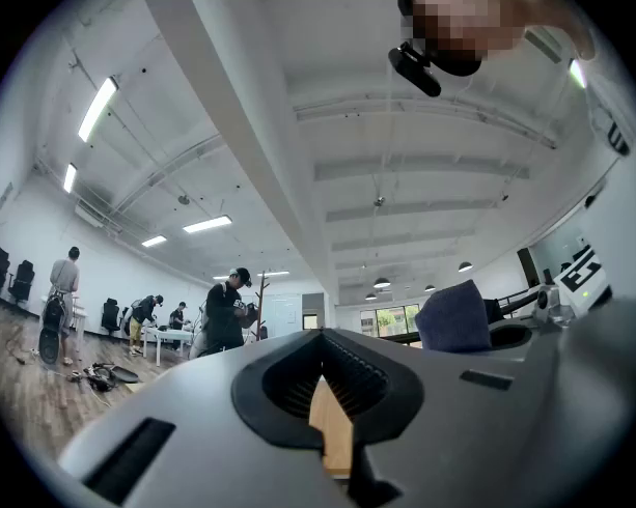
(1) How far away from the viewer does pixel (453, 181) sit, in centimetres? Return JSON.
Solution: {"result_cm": 262.5}
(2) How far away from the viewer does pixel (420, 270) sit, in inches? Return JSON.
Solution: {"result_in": 238.3}
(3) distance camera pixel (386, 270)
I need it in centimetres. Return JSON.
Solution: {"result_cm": 591.9}
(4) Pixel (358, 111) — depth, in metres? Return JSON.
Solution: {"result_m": 1.614}
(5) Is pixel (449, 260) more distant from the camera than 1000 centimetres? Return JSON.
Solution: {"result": false}
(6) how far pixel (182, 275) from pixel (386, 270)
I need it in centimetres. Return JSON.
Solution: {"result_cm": 794.1}
